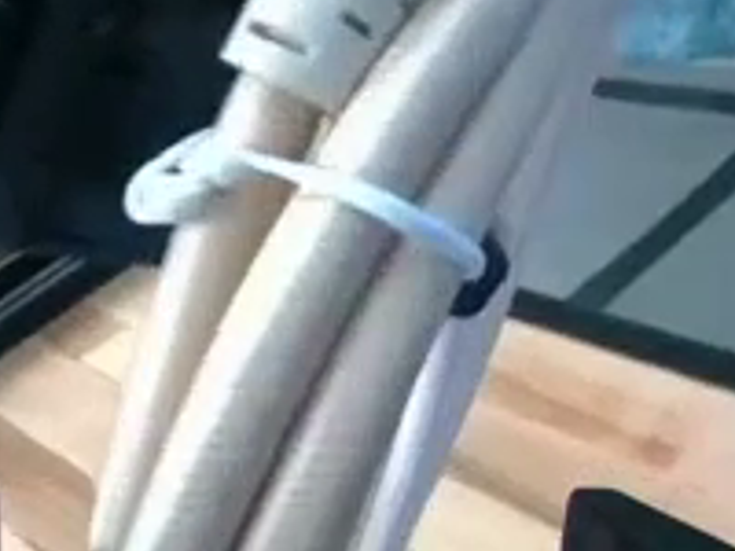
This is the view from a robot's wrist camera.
> What is the true 3D distance from the point at (615, 233) to the point at (729, 295)?
0.30 m.
> What depth does the camera see the point at (707, 108) at?
2.59 m.
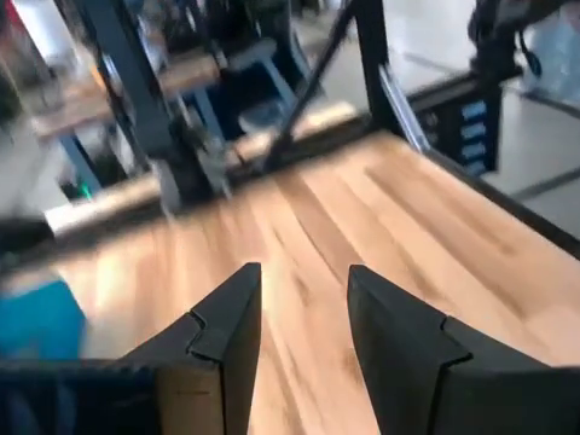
> What is the true 3D distance from the point at (135, 257) to the point at (517, 127)?
2.29 m.
> What depth does the camera see the point at (135, 257) at?
0.61 m.
